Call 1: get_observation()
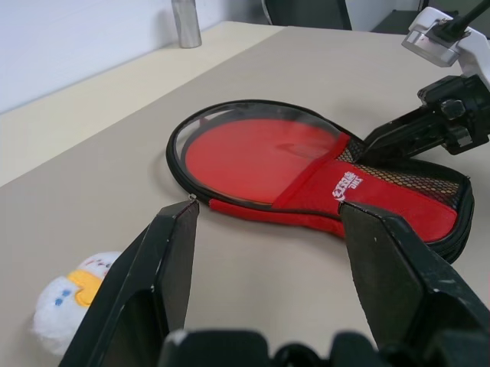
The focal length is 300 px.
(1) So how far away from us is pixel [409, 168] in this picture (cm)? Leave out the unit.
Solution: 25.5
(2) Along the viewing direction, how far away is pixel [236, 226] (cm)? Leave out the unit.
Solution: 24.3
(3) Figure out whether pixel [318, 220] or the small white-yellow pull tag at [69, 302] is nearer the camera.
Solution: small white-yellow pull tag at [69, 302]
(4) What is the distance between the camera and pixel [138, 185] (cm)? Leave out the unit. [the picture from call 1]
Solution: 29.1
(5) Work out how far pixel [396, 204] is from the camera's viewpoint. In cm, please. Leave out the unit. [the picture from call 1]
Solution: 22.4
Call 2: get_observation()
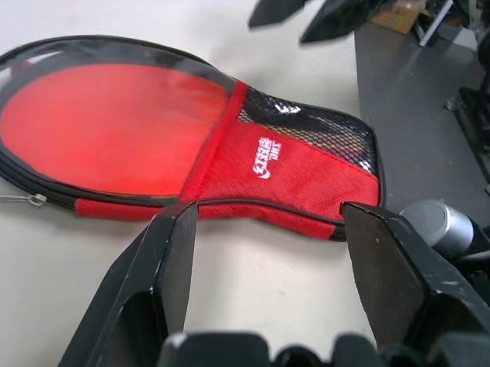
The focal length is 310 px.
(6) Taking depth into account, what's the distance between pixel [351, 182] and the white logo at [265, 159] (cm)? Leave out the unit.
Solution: 5.6
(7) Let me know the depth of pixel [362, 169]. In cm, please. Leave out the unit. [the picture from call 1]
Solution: 25.5
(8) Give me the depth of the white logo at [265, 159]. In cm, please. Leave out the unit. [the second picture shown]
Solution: 19.2
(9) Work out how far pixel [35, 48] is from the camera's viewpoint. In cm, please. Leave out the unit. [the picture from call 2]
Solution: 19.5
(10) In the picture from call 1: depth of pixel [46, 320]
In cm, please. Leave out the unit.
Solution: 15.1
